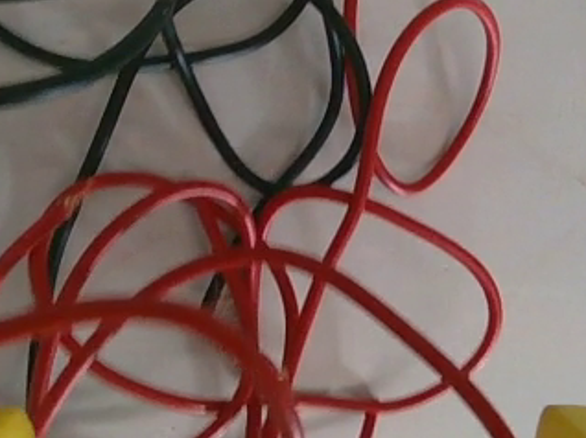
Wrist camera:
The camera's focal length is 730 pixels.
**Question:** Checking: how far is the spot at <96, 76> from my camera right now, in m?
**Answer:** It's about 0.150 metres away.

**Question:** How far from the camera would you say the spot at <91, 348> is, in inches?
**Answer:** It's roughly 5.9 inches from the lens.

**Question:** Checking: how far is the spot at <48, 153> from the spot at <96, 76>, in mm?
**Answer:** My estimate is 19 millimetres.

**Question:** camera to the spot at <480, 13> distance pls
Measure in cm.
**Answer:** It's 18.7 centimetres away.

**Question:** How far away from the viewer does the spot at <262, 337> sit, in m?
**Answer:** Around 0.175 metres.

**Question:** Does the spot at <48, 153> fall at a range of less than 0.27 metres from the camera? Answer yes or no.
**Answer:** yes

